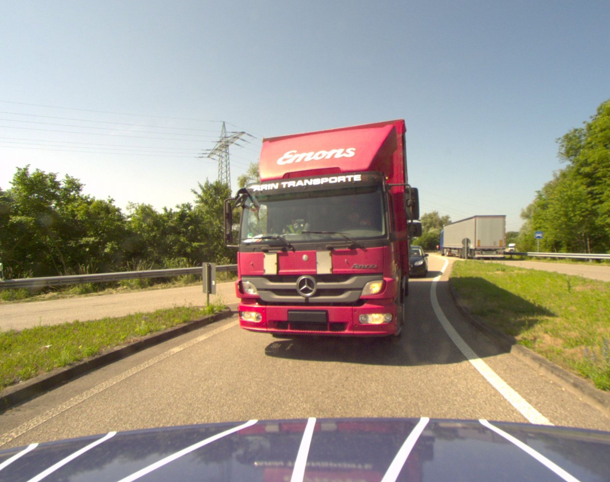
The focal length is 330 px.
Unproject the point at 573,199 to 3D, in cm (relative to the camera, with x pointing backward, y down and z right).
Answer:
(-3028, -380, 2488)

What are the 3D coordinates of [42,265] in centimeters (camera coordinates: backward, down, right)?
(-1867, 138, -1440)

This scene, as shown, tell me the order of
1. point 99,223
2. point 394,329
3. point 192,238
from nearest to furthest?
1. point 394,329
2. point 99,223
3. point 192,238

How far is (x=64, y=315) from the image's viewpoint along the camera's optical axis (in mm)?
9438

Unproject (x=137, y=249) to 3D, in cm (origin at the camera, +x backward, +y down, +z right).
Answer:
(-2033, 52, -1003)

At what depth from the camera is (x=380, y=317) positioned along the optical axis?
13.3ft

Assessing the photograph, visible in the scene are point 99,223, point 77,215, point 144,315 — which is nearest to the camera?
point 144,315

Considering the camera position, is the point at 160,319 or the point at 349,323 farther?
the point at 160,319

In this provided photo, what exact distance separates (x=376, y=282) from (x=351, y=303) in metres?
0.40

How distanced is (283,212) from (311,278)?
202 cm

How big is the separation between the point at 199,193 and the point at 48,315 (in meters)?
20.7

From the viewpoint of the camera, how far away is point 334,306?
13.5 feet

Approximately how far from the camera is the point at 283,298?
169 inches

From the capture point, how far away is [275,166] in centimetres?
528

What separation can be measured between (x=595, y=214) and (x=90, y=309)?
4784cm

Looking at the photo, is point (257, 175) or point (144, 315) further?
point (144, 315)

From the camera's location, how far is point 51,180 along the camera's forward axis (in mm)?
17305

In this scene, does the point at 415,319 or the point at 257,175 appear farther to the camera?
the point at 415,319

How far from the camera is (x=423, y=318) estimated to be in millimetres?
7255

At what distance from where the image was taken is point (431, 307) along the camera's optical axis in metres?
8.47

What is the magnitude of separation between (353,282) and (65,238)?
21.5 m

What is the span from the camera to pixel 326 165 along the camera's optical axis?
4771mm

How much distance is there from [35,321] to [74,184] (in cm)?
1159
